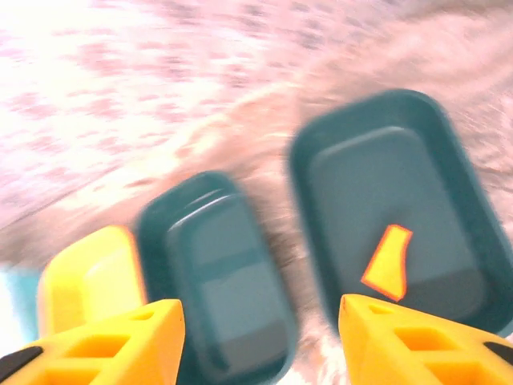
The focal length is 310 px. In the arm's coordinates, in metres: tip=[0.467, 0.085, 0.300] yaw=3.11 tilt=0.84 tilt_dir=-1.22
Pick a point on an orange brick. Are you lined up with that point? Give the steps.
Orange brick: pixel (388, 263)
Spot straight below the gripper: (361, 298)
Gap right in the picture ≈ 0.033 m
Gap up in the picture ≈ 0.033 m
Picture right, in the arm's axes = (cos(yaw), sin(yaw)) = (cos(3.11), sin(3.11)) = (-1.000, 0.032)
Picture up, in the arm's axes = (-sin(yaw), cos(yaw)) = (-0.032, -1.000)
Move = gap right * picture right + gap up * picture up = 0.033 * (-1.000, 0.032) + 0.033 * (-0.032, -1.000) = (-0.034, -0.032) m
New position = tip + move = (0.467, 0.085) + (-0.034, -0.032) = (0.433, 0.053) m
Distance to move = sqrt((-0.034)^2 + (-0.032)^2) = 0.047 m
Lined up (within 0.02 m)? 0.047 >= 0.02, so no
